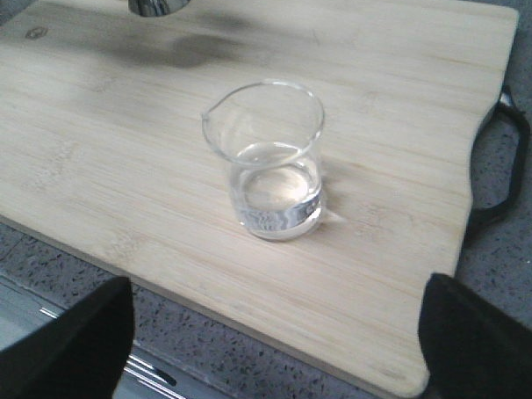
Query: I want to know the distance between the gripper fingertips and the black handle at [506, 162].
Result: approx. 0.184m
